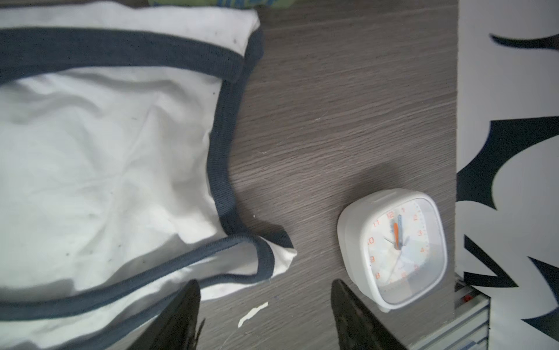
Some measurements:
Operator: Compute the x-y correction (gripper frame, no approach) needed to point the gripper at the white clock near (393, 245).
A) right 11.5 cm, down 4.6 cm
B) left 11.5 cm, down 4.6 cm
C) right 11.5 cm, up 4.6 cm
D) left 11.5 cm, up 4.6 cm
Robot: A
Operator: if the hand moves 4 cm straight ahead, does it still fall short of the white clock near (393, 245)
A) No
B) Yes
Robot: B
